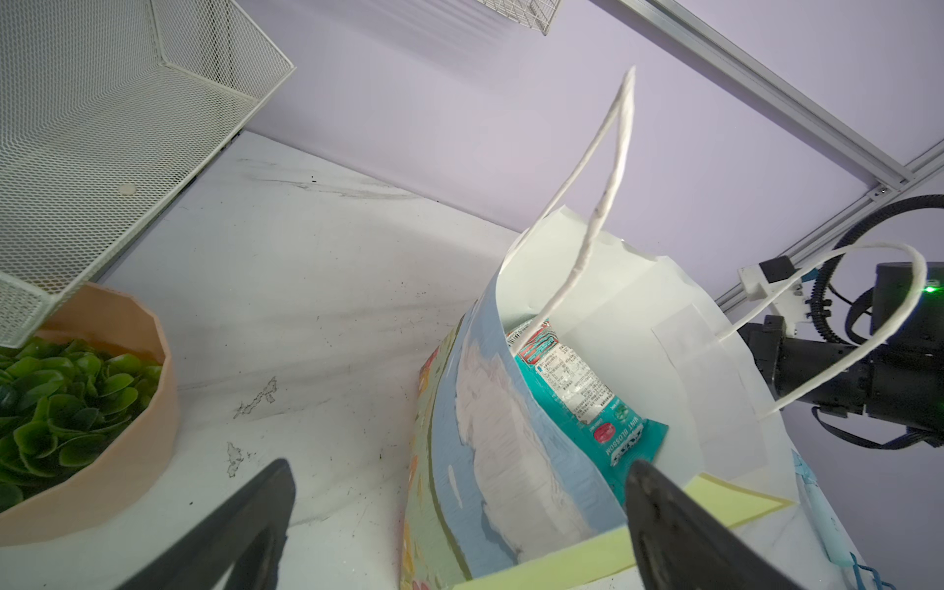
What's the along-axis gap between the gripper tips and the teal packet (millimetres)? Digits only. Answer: 123
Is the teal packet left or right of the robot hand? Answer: right
